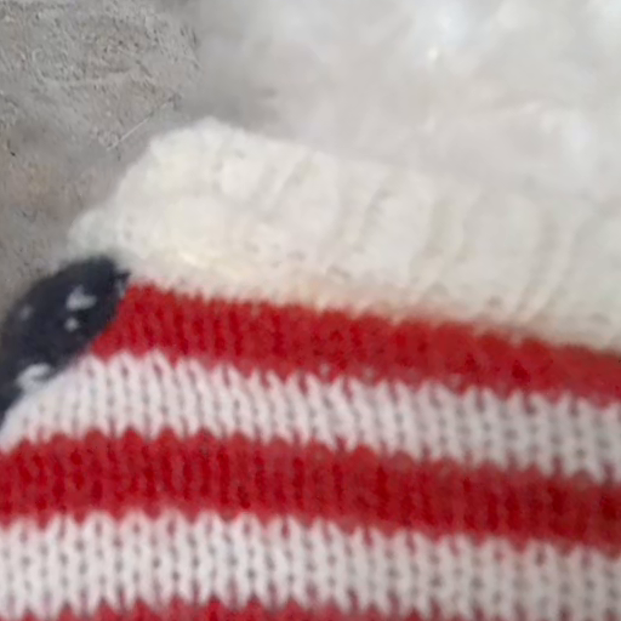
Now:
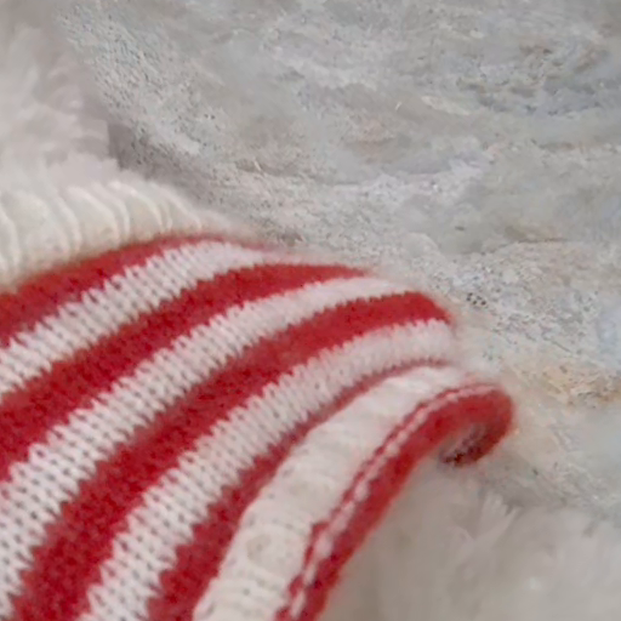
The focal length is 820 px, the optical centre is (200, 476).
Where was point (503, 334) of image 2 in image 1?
out of view
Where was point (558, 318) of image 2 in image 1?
out of view
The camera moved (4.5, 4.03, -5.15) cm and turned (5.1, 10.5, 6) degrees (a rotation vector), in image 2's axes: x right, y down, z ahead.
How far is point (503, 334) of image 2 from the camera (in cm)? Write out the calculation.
In image 1: out of view, so can't triangulate
Depth by eye ≈ 24.1 cm
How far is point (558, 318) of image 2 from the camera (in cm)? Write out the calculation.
In image 1: out of view, so can't triangulate
Depth by eye ≈ 24.4 cm
